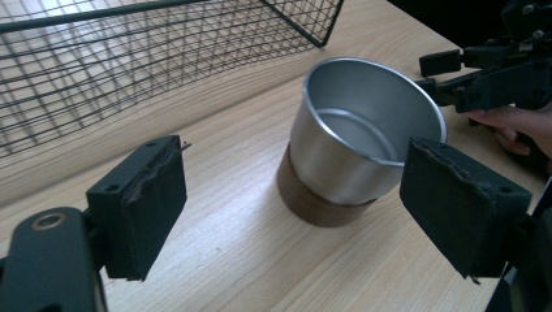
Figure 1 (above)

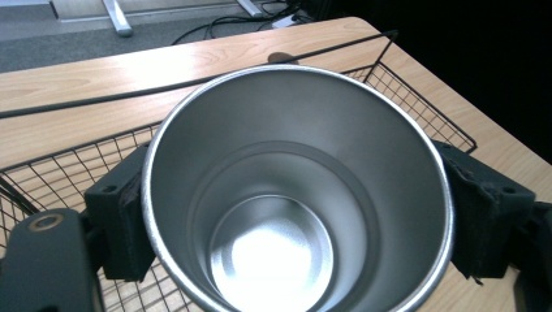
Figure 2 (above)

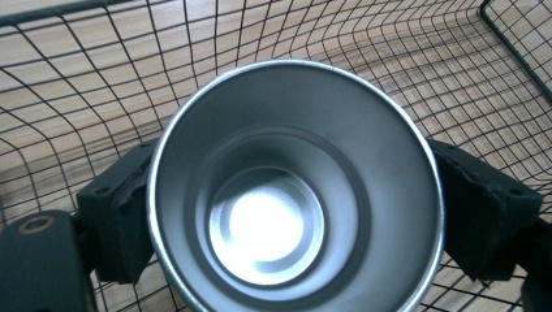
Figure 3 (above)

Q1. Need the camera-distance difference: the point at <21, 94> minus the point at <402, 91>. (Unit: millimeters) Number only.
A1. -44

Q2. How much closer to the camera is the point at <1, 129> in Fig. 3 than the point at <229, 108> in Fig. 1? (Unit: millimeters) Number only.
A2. 91

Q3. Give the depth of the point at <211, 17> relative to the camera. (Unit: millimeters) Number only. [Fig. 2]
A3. 1726

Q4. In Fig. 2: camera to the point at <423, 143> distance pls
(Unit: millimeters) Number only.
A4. 83

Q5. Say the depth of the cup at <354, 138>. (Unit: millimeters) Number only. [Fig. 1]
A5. 203

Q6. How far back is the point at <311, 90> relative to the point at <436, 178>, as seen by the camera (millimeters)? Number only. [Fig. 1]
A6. 81

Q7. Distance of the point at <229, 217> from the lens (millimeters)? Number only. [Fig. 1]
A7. 181

